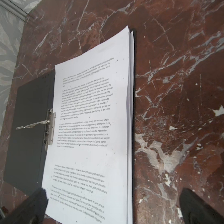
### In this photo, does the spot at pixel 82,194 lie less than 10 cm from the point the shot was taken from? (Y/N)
N

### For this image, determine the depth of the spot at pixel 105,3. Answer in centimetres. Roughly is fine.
29 cm

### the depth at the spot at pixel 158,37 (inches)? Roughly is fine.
8 in

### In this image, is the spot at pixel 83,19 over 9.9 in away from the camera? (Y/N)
Y

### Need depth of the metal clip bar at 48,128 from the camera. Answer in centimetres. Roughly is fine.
33 cm

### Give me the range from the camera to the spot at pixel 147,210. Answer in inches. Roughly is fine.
6 in

